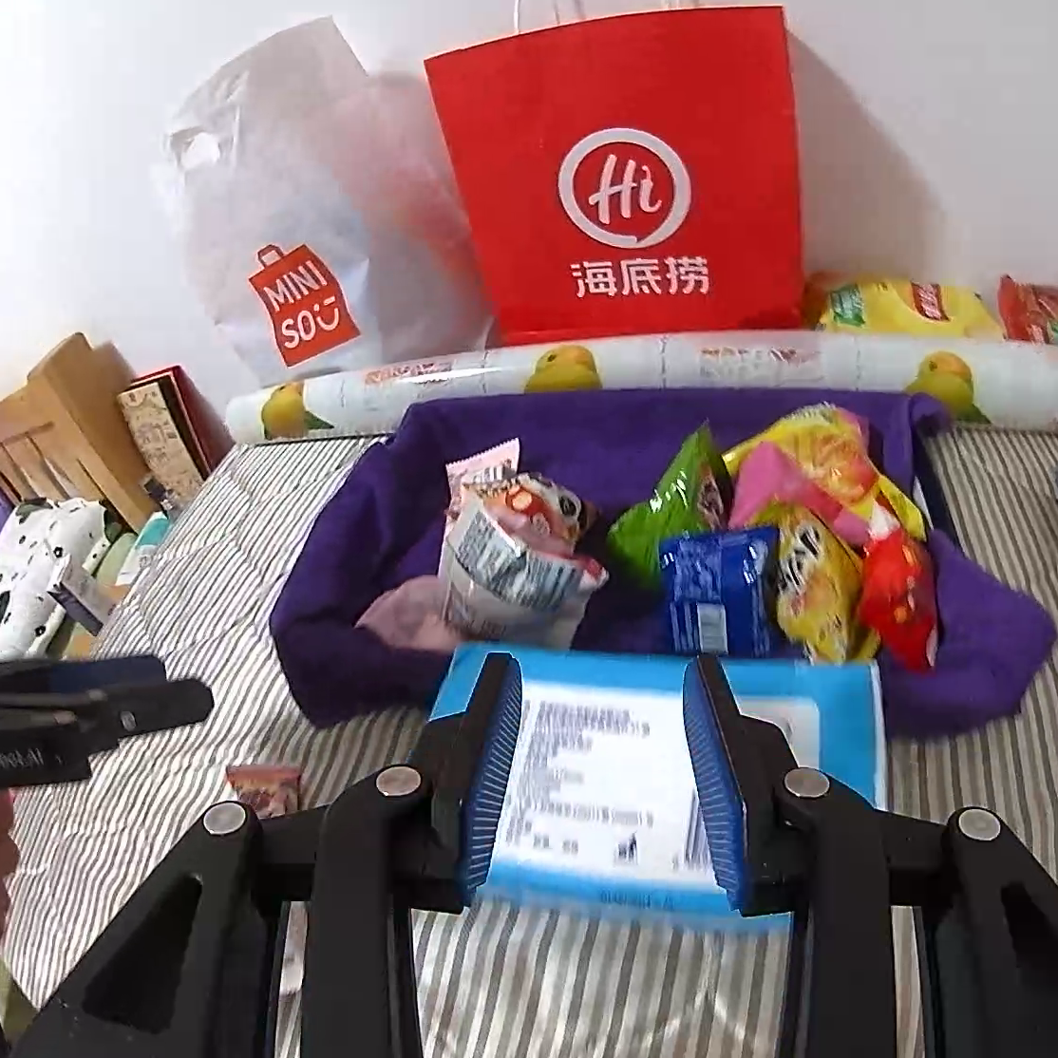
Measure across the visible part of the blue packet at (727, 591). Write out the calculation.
True size ≈ 4.6 cm
Edge pixels: (664, 591), (773, 591)
Apparent size = 773 − 664 = 109 px
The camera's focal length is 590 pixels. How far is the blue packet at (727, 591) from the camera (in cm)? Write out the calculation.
Depth = focal length × true size / apparent size = 590 × 4.6 / 109 = 24.9 cm
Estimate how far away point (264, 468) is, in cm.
44.9
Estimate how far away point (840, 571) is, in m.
0.23
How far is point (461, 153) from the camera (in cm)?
32.4
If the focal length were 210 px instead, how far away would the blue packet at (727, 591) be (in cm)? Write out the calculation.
Depth = focal length × true size / apparent size = 210 × 4.6 / 109 = 8.9 cm
